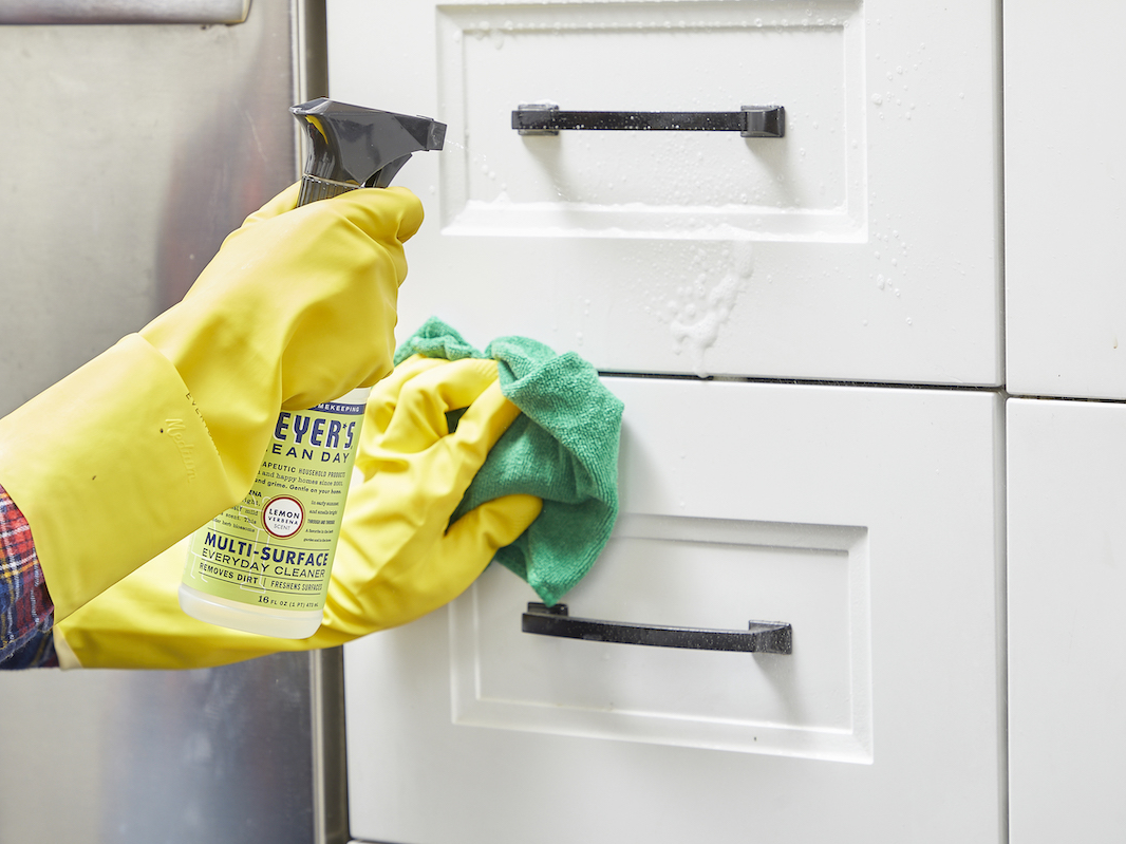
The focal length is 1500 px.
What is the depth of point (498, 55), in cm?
81.2
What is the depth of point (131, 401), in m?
0.63
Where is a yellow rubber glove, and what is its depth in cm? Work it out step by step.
Location: (370, 541)
Edge pixels: (61, 663), (514, 416)
Size in the image = √((514 − 61)² + (663 − 416)²) = 516 px
Actual size ≈ 27.1 cm
Depth = focal length × actual size ÷ size in the image = 1500 × 27.1 ÷ 516 = 78.8 cm
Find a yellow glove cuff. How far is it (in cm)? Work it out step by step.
Location: (105, 469)
Edge pixels: (54, 616), (166, 360)
Size in the image = √((166 − 54)² + (616 − 360)²) = 279 px
Actual size ≈ 11.7 cm
Depth = focal length × actual size ÷ size in the image = 1500 × 11.7 ÷ 279 = 62.9 cm
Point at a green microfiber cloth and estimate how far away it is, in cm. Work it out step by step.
Location: (543, 454)
Edge pixels: (505, 337), (581, 576)
Size in the image = √((581 − 505)² + (576 − 337)²) = 251 px
Actual size ≈ 13.1 cm
Depth = focal length × actual size ÷ size in the image = 1500 × 13.1 ÷ 251 = 78.3 cm
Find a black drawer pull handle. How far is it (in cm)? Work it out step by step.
Location: (649, 119)
Edge pixels: (511, 119), (783, 122)
Size in the image = √((783 − 511)² + (122 − 119)²) = 272 px
Actual size ≈ 14.1 cm
Depth = focal length × actual size ÷ size in the image = 1500 × 14.1 ÷ 272 = 77.8 cm
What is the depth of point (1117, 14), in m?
0.71
